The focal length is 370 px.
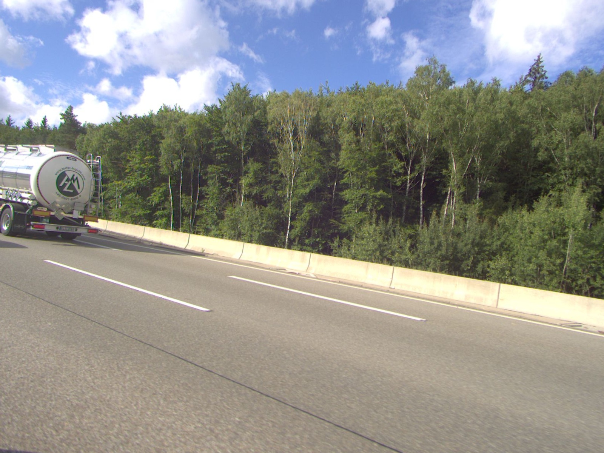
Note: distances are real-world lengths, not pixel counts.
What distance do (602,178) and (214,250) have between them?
30.7 m

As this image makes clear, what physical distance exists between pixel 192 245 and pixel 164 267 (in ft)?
23.4

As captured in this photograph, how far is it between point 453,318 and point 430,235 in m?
20.2

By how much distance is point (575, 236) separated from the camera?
24.1 metres

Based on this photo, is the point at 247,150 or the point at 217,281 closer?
the point at 217,281

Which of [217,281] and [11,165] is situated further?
[11,165]

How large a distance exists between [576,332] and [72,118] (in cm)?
7541

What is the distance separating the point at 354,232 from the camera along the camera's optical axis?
34517 millimetres

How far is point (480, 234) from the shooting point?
27714 millimetres

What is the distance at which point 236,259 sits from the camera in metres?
16.8

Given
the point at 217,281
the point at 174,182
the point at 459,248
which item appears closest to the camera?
the point at 217,281

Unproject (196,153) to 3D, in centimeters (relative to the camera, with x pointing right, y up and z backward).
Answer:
(-1418, 952, -5094)

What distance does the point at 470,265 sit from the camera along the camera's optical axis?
27.8m

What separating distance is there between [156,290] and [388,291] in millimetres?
7840

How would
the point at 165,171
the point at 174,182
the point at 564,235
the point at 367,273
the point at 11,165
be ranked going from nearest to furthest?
the point at 367,273, the point at 11,165, the point at 564,235, the point at 165,171, the point at 174,182

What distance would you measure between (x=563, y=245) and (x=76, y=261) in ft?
93.1

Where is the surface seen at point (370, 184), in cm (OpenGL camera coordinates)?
(592, 352, -3223)

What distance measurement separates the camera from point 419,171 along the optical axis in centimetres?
3779

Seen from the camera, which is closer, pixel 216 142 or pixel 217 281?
pixel 217 281

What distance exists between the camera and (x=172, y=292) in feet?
25.7

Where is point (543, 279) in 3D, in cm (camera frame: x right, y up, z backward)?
(1561, -331, -2370)

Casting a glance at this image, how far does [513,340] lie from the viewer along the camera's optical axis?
7403 mm

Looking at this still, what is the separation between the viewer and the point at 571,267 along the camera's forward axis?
23.9m
